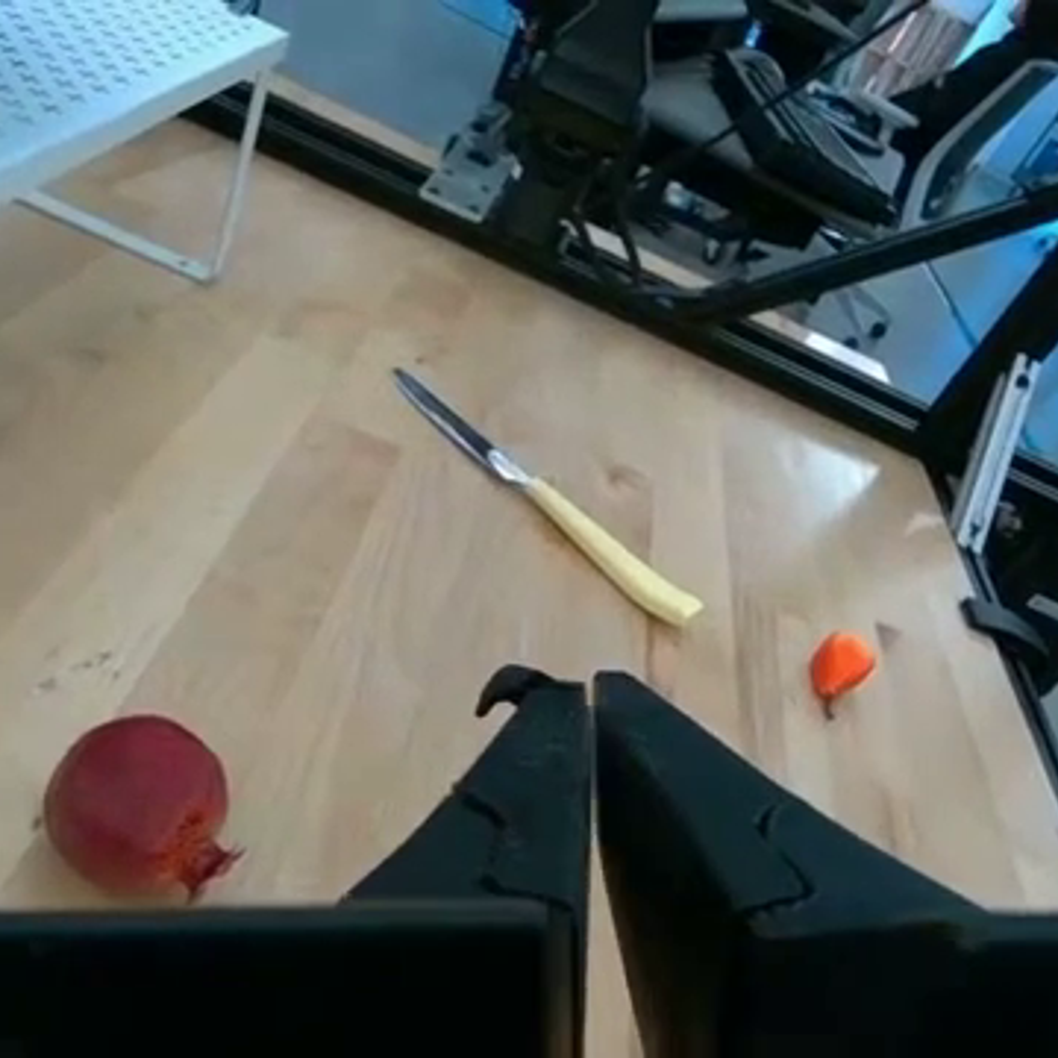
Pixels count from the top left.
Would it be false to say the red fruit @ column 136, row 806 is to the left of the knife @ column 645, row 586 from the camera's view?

no

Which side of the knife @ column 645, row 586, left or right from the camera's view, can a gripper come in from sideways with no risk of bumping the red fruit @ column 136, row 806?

right

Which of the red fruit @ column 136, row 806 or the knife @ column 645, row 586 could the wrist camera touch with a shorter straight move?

the red fruit

